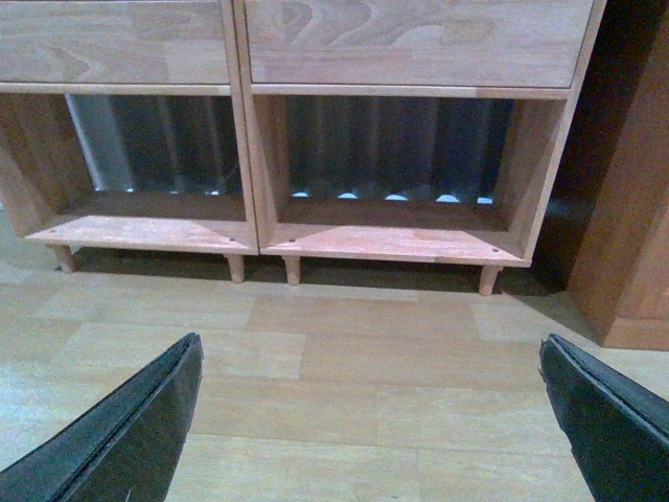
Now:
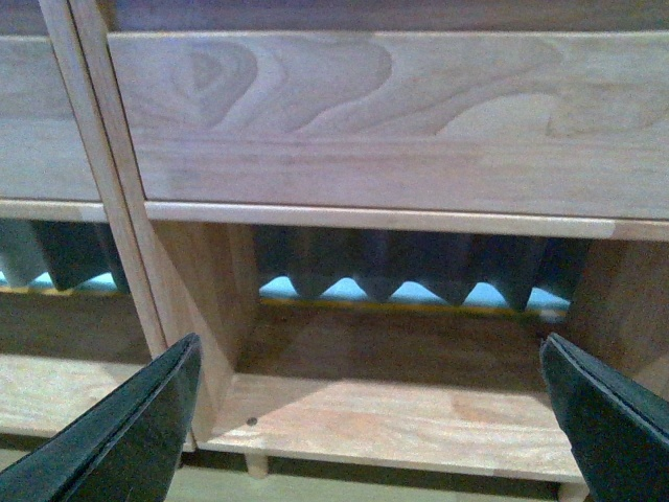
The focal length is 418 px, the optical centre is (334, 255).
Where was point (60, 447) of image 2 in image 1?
on the gripper
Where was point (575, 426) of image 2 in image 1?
on the gripper
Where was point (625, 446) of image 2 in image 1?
on the gripper
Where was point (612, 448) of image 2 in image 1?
on the gripper
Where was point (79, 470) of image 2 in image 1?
on the gripper
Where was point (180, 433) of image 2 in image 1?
on the gripper
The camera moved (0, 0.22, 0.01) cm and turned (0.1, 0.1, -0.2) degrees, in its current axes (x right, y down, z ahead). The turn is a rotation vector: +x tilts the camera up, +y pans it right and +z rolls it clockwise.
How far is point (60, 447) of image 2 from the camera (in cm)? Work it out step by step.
Match in image 1: it moves with the camera, so can't triangulate
Depth by eye ≈ 6.5 cm
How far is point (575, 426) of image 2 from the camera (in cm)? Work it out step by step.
Match in image 1: it moves with the camera, so can't triangulate
Depth by eye ≈ 8.8 cm
